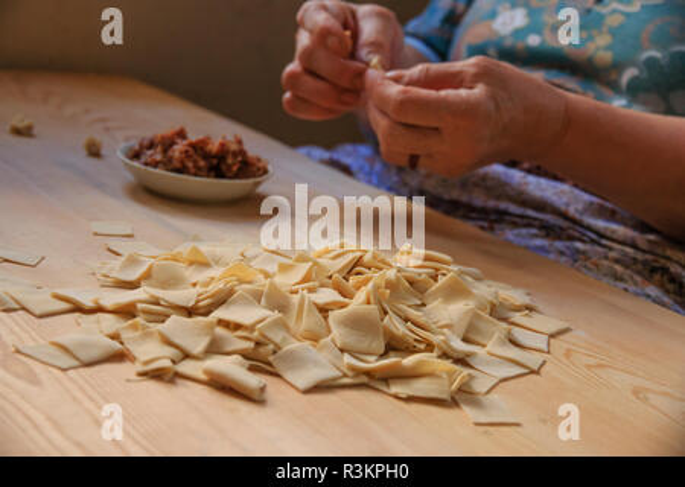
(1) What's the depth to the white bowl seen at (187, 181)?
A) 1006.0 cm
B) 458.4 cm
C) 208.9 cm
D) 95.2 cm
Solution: D
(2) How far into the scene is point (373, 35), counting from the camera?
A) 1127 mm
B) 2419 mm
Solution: A
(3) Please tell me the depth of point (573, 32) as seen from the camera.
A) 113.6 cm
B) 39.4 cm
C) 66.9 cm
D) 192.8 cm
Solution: A
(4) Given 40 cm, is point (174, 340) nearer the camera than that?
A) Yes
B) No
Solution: B
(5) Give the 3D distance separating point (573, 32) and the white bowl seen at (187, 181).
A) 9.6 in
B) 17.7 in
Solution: B
